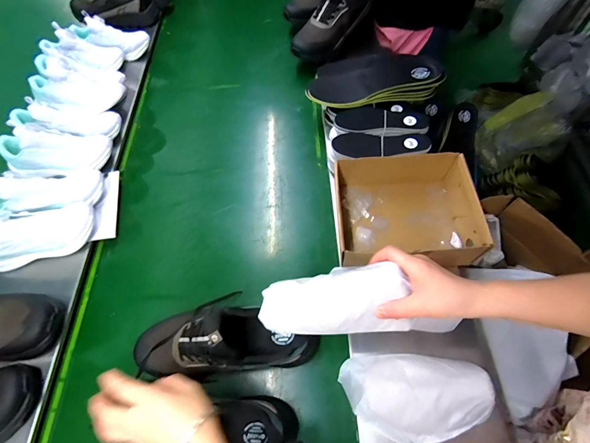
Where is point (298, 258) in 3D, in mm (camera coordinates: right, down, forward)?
(7, 83, 678)

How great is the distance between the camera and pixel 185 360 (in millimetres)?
508

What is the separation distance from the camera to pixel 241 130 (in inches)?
33.12

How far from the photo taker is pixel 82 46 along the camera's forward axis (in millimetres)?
886

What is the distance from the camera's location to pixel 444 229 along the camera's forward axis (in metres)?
0.646

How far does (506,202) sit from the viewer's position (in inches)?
36.26

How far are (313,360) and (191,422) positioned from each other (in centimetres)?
29.0

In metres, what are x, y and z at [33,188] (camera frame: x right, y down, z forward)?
(-0.559, -0.070, 0.651)

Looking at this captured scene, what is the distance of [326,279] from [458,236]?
1.165 ft

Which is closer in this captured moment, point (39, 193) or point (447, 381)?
point (447, 381)

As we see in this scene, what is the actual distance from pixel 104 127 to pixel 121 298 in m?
0.449

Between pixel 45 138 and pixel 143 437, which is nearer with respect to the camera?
pixel 143 437

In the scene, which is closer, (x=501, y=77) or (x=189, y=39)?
(x=189, y=39)

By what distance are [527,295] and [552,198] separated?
1.249m

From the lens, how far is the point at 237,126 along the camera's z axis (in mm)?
849

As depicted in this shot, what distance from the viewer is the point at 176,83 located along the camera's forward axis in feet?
3.191

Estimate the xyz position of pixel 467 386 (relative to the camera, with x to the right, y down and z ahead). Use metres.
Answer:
(0.251, 0.240, 0.443)

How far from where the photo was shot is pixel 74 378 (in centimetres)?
57.8

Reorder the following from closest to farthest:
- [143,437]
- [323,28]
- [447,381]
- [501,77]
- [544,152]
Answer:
[143,437] → [447,381] → [323,28] → [544,152] → [501,77]

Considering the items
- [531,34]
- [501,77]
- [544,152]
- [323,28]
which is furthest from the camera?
[501,77]

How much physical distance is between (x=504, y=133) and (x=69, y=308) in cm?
165.5

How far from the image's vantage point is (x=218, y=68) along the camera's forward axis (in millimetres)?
978

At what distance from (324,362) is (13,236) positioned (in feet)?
2.173
